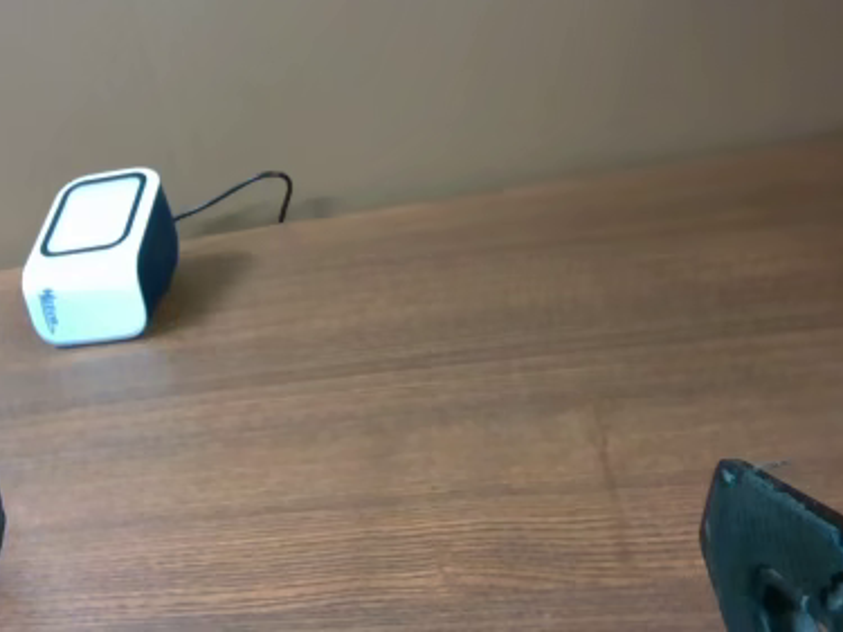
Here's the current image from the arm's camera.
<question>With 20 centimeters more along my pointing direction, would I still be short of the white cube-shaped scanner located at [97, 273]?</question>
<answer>Yes.</answer>
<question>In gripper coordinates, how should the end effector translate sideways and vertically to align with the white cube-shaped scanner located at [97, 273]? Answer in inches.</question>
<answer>Left by 7.0 inches and down by 6.6 inches.</answer>
